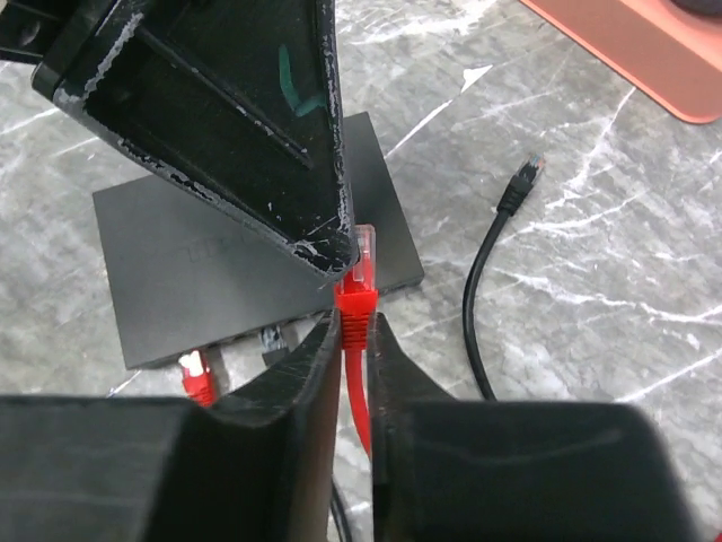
Q: how far are the fingertips from the connector at <525, 177>, in mm? Number only.
A: 164
Q: Identify whether the red plug at <199, 386> is left or right of the gripper in the image.
A: left
Q: what's the forward distance to the red plug at <199, 386> from the fingertips along the tool axis
(Unit: mm) Number only.
A: 16
